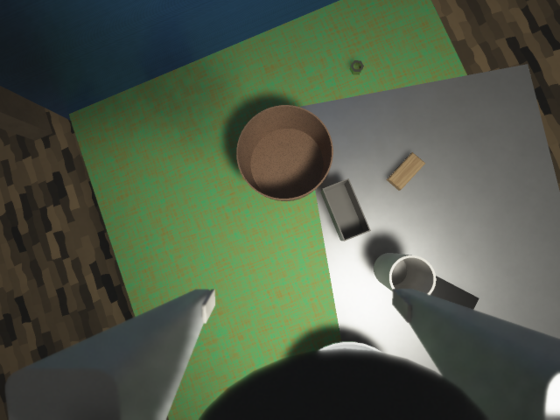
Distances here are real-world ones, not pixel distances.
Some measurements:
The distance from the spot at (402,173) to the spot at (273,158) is 20.9 centimeters.
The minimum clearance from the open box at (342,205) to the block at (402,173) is 6.4 centimeters.
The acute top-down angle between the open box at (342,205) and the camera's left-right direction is 69°.
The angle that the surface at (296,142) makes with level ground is 0°.
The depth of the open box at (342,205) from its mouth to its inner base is 4.1 centimeters.
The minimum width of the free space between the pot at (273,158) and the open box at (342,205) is 0.7 centimeters.
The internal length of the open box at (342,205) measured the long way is 8.1 centimeters.
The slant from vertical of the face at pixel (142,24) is 0°.
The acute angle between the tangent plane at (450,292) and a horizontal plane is 0°.
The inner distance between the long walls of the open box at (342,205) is 3.9 centimeters.
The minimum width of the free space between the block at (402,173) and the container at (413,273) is 10.0 centimeters.
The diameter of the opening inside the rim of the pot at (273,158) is 13.4 centimeters.
